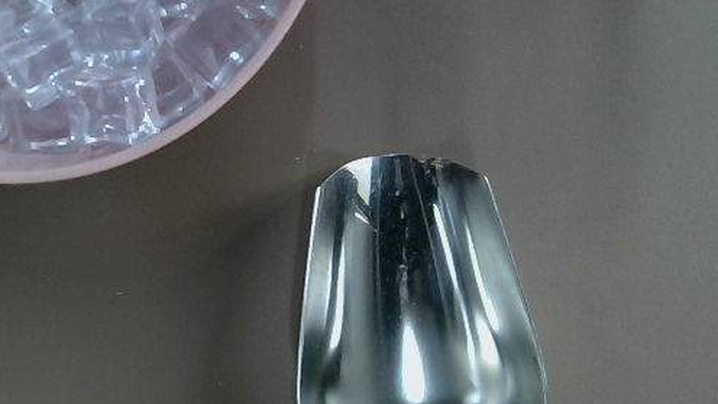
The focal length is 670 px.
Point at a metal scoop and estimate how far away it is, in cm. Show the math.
Location: (421, 361)
Opposite edges: (296, 388), (546, 388)
Apparent span = 546 − 296 = 250 px
Real span ≈ 9.9 cm
Distance from the camera = focal length × real span ÷ apparent span = 670 × 9.9 ÷ 250 = 26.5 cm
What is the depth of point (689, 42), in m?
0.282
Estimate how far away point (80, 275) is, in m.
0.302
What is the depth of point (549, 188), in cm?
29.2
